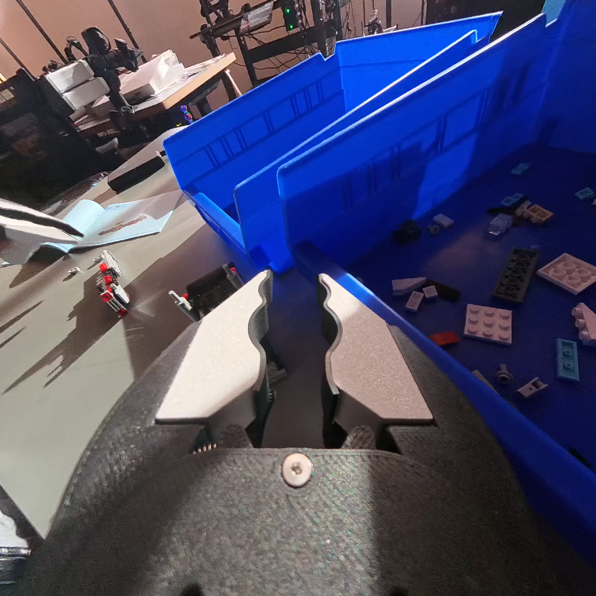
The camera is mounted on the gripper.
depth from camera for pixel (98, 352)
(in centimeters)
Pixel (98, 352) sits about 25.9 cm away.
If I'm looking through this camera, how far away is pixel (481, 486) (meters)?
0.052 m.
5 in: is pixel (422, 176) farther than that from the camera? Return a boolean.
True
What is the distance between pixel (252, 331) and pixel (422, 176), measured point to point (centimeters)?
I get 20.7 cm.
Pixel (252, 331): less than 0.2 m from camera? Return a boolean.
True
